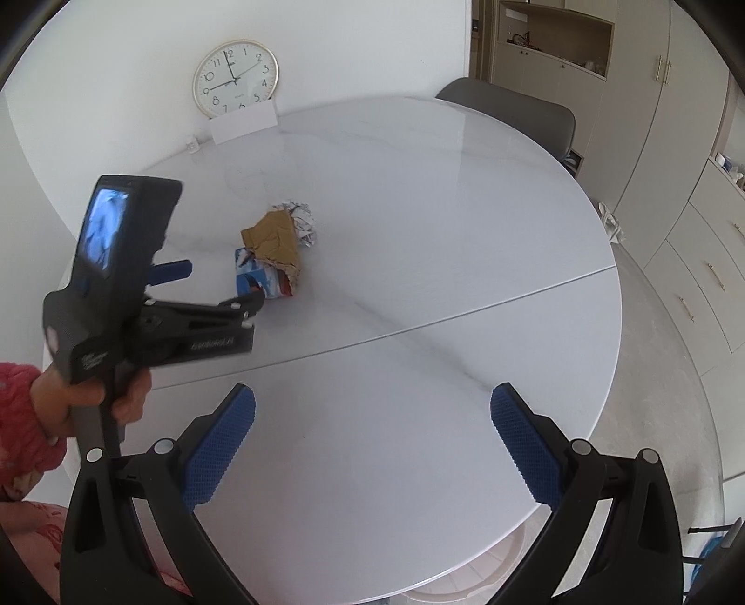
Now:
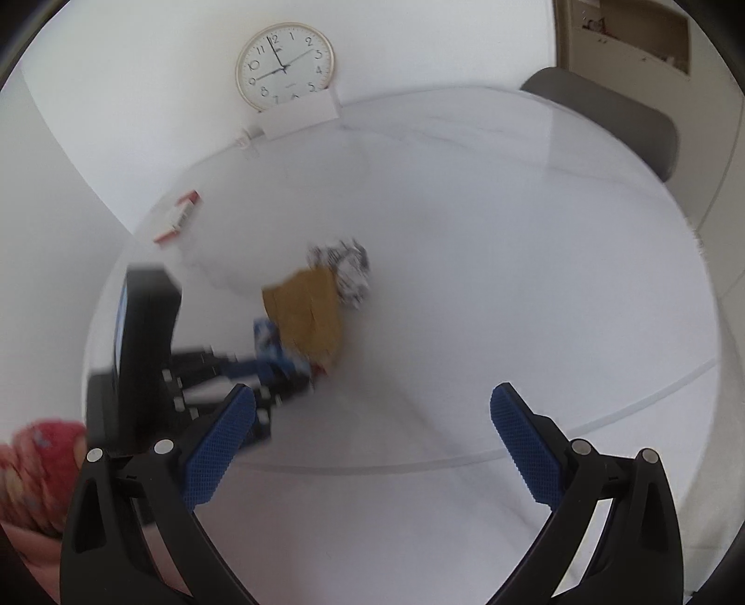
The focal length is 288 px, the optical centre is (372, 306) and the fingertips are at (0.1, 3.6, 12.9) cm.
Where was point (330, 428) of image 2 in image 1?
[297, 329]
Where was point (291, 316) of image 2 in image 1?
[263, 242]
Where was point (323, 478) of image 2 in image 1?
[295, 366]
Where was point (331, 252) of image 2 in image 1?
[287, 207]
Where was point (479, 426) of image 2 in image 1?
[419, 311]
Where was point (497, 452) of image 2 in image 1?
[433, 326]
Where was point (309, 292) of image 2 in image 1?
[276, 225]
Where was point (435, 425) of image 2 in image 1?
[383, 314]
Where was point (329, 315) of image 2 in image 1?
[291, 240]
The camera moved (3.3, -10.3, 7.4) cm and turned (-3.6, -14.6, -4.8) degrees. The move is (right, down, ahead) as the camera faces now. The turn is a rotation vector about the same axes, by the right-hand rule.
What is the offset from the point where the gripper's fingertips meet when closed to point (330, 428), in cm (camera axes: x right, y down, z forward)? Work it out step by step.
In image 1: (297, 329)
Lens distortion: too large to triangulate
Estimated depth ≈ 22.7 cm
Right of the camera ≈ -3.6 cm
Down from the camera ≈ 10.4 cm
From the fingertips = (right, down, depth) - fingertips = (-3.6, 10.4, 22.7) - (0.1, 3.6, 12.9) = (-3.7, 6.8, 9.8) cm
Between the fingers? no
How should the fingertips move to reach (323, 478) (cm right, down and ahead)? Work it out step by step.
In image 1: (295, 366)
Lens distortion: too large to triangulate
Estimated depth ≈ 20.5 cm
Right of the camera ≈ -4.1 cm
Down from the camera ≈ 14.2 cm
From the fingertips = (right, down, depth) - fingertips = (-4.1, 14.2, 20.5) - (0.1, 3.6, 12.9) = (-4.2, 10.6, 7.6) cm
Between the fingers? no
